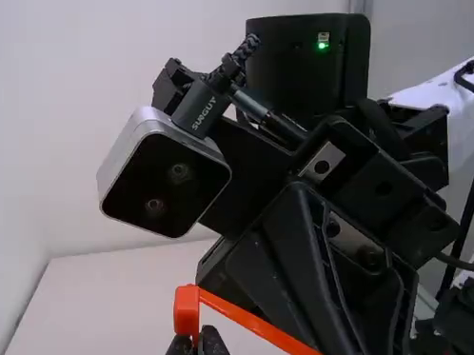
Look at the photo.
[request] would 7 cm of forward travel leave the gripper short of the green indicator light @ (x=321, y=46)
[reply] Yes
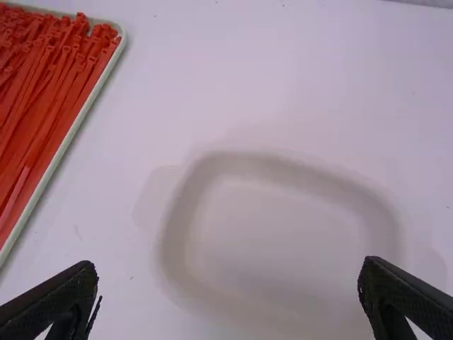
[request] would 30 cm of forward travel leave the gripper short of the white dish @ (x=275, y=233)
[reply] No
